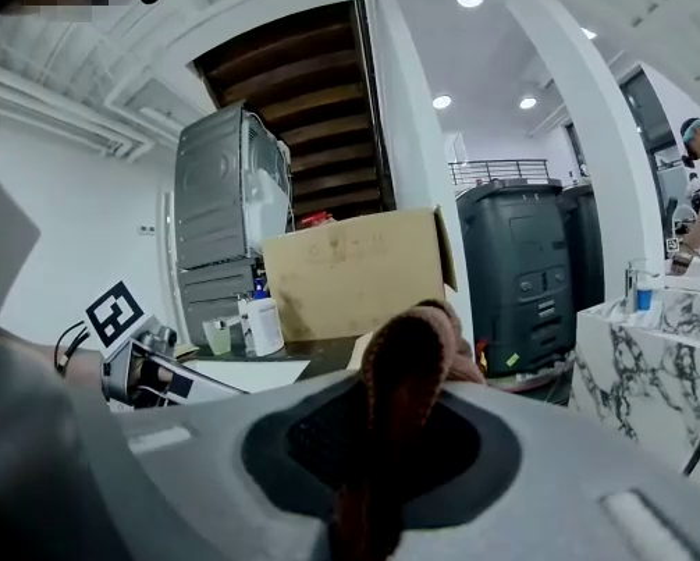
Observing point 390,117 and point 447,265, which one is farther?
point 390,117

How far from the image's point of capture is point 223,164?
0.906 metres

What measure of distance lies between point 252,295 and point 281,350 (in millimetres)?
171

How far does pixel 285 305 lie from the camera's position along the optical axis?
2.099 ft

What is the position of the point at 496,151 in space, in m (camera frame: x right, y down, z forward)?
(3.437, -3.122, 3.774)

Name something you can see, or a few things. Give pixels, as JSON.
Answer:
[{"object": "cloth", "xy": [400, 377]}]

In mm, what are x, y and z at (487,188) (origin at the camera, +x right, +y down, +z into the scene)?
(604, -408, 759)

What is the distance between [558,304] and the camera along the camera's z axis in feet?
2.364

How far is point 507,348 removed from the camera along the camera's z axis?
79.2cm

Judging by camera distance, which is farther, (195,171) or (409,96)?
(195,171)

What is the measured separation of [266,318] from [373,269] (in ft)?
1.042

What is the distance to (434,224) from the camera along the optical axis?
1.780 ft

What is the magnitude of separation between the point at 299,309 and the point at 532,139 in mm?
6547

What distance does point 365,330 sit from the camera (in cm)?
61.9

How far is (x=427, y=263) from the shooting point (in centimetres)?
56.2

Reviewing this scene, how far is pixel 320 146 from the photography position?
185.0cm

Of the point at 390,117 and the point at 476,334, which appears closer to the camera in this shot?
the point at 476,334

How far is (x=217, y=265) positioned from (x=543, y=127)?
7034 millimetres
